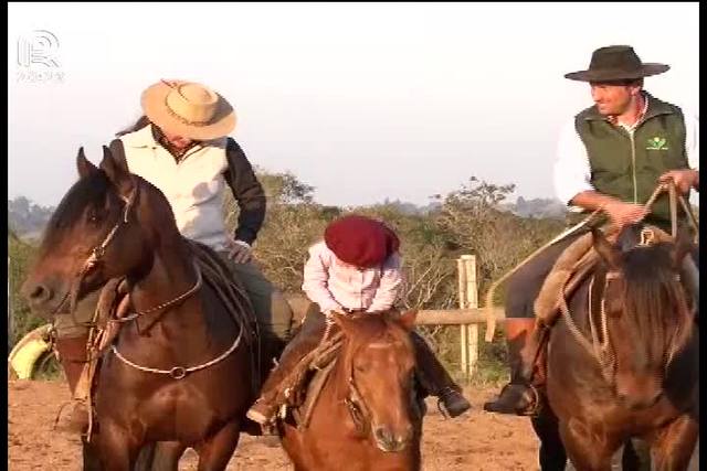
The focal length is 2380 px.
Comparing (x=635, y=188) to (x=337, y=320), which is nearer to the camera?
(x=337, y=320)

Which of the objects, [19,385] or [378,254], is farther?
[19,385]

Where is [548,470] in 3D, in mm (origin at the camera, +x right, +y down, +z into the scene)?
(1274, 1537, 15514)

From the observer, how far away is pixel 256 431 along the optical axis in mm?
13164

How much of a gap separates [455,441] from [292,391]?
31.5 feet

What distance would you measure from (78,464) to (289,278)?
64.0 feet

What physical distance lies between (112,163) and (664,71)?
342cm

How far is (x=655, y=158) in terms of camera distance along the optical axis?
13744 mm

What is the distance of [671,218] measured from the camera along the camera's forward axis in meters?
13.7

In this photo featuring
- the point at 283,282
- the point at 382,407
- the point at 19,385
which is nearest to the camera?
the point at 382,407

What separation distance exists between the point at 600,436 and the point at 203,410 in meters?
2.16

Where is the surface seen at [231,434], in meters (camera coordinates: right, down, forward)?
(-0.66, 1.07, 12.76)

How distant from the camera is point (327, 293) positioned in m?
11.8

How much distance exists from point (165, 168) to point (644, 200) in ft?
9.14

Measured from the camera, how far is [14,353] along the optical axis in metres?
24.3

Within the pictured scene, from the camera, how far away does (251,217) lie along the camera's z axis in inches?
570

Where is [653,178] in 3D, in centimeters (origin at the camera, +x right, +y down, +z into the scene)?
(174, -33, 1374)

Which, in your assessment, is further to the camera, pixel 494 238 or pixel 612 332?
pixel 494 238

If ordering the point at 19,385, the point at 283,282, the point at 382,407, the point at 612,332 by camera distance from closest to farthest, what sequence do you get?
the point at 382,407 < the point at 612,332 < the point at 19,385 < the point at 283,282

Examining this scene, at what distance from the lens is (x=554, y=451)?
15.4 m

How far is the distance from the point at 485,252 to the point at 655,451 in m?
29.9

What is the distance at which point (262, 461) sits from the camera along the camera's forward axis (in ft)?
64.3

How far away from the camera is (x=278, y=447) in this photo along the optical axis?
20914 millimetres
